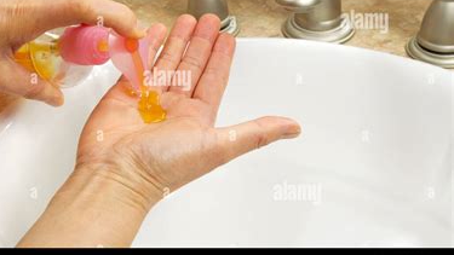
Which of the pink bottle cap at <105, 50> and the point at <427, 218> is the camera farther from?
point at <427, 218>
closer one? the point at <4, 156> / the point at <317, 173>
point at <4, 156>
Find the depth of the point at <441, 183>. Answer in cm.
84.7
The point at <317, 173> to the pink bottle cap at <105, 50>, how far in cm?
26.8
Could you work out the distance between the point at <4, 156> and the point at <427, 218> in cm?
35.5
